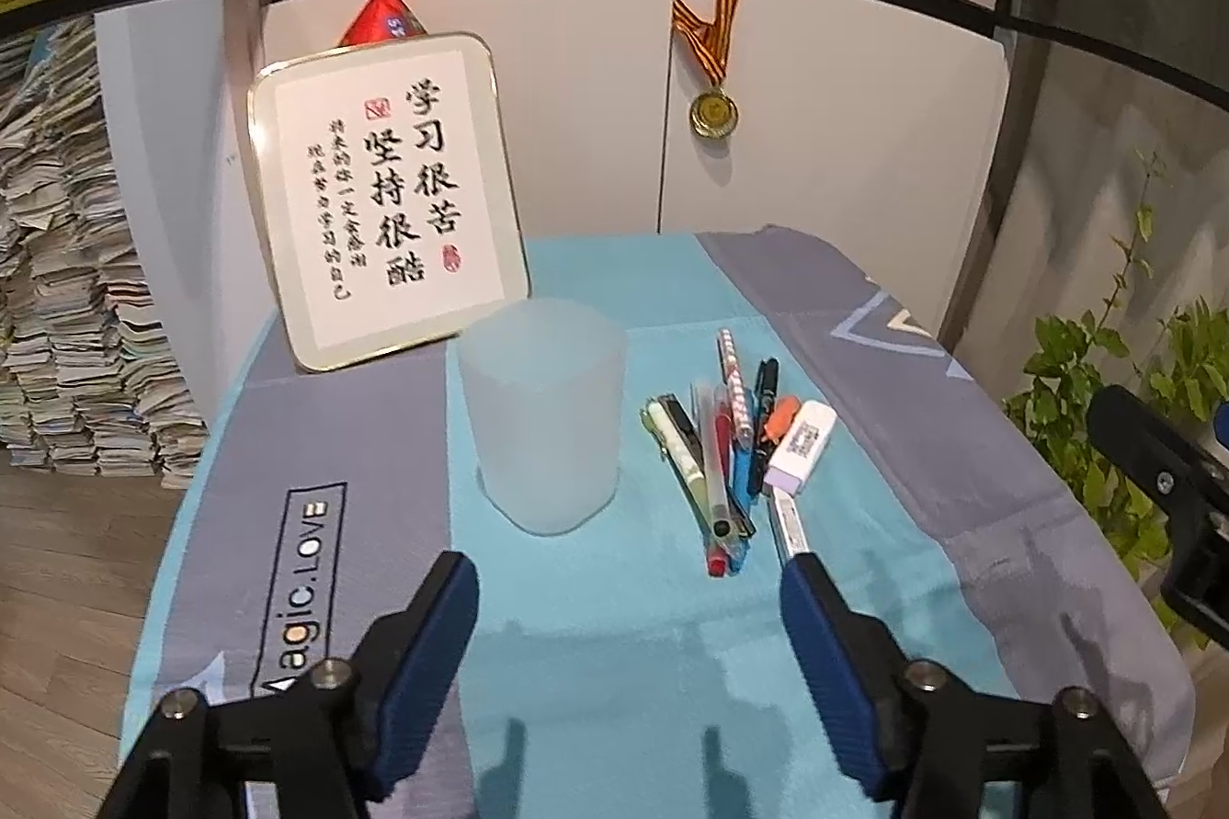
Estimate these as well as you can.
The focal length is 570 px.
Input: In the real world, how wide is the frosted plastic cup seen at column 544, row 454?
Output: around 70 millimeters
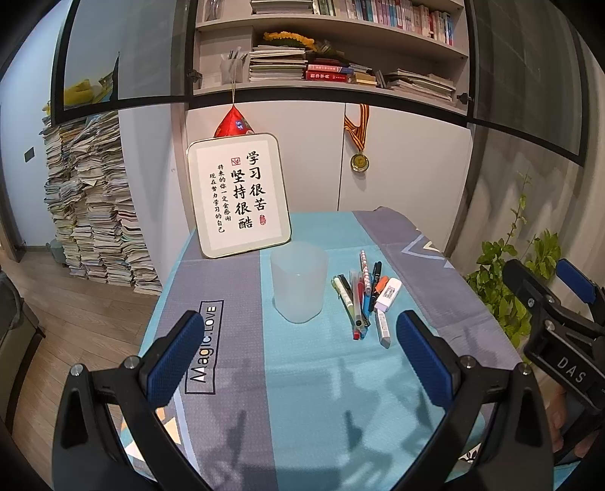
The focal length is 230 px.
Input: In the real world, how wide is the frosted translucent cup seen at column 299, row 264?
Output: around 69 millimeters
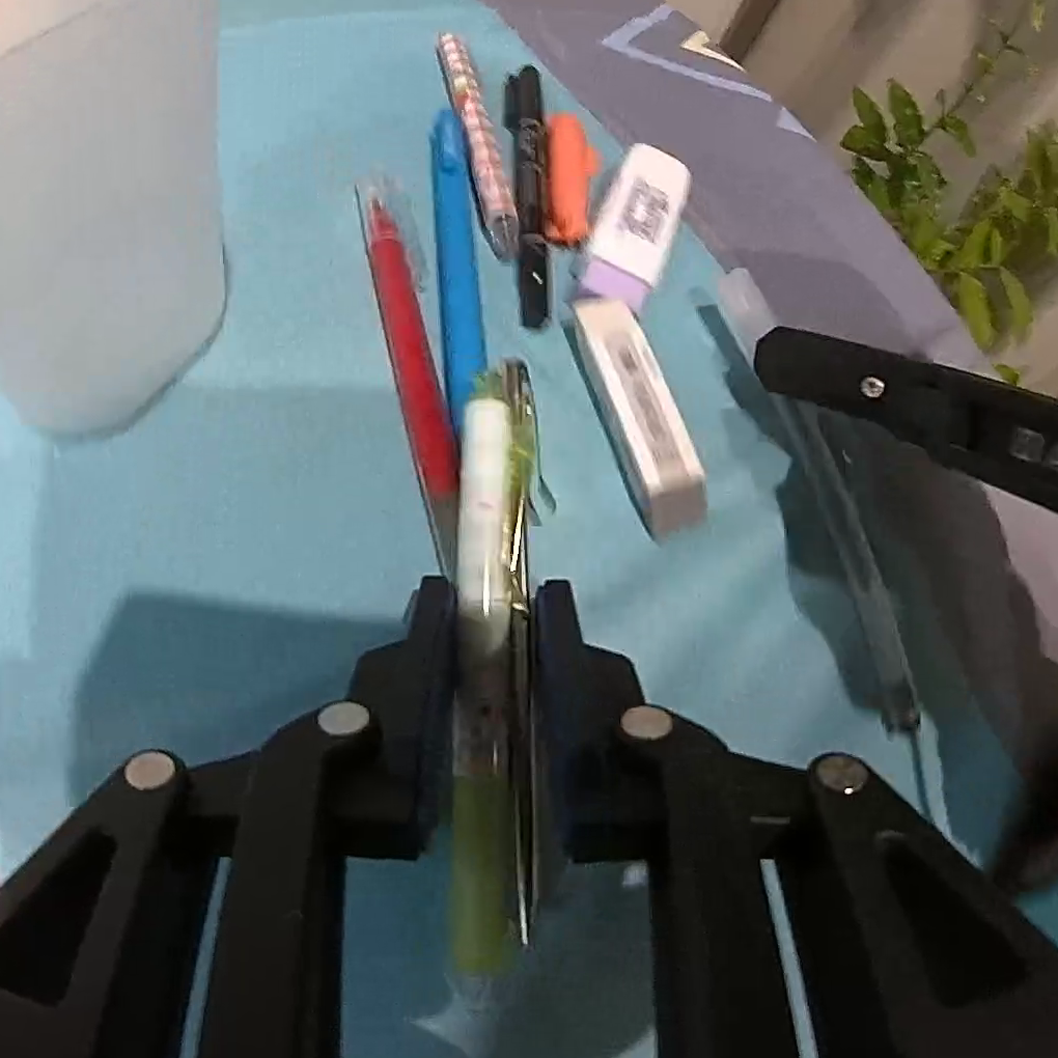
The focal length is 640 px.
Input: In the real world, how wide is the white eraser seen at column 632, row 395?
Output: around 19 millimeters
